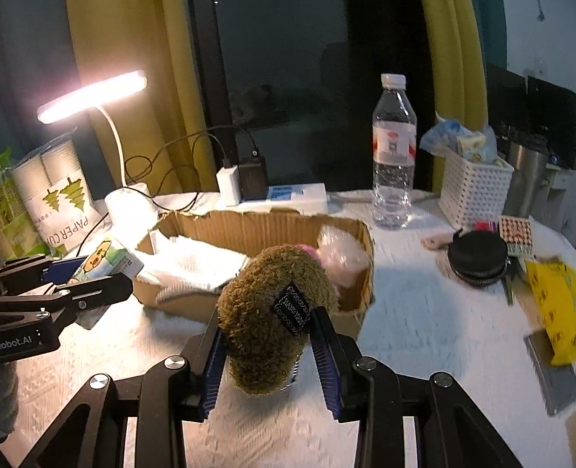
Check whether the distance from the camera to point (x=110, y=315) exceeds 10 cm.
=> yes
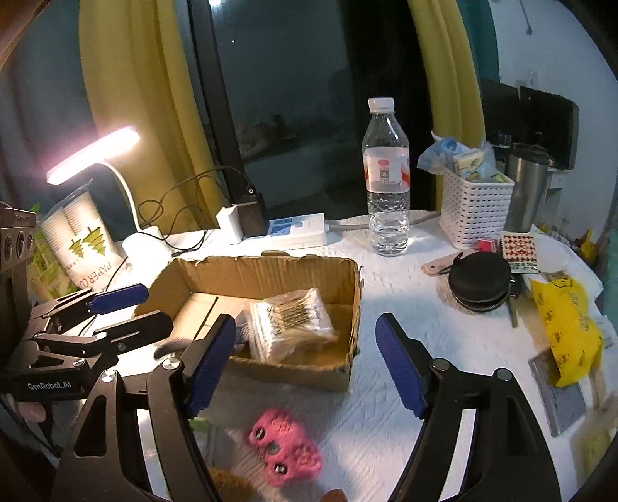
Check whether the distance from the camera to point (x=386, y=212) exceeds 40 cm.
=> no
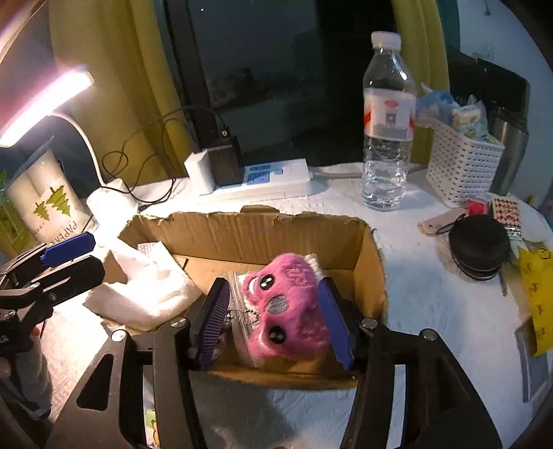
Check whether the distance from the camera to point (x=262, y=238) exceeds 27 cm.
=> no
